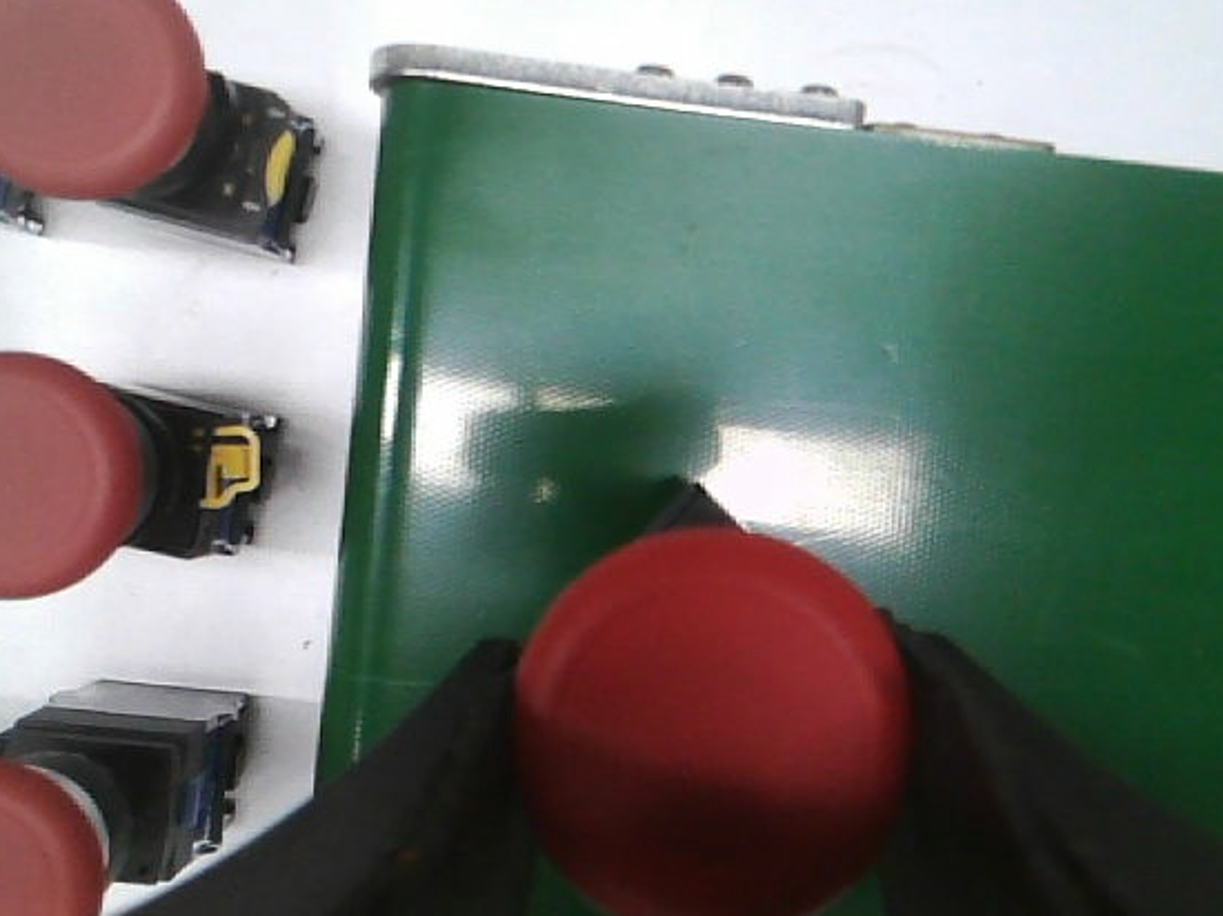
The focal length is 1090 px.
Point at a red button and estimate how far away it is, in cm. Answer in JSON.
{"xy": [712, 690], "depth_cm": 10.4}
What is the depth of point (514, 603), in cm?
17.8
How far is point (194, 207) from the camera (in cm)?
20.4
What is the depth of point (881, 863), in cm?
12.1
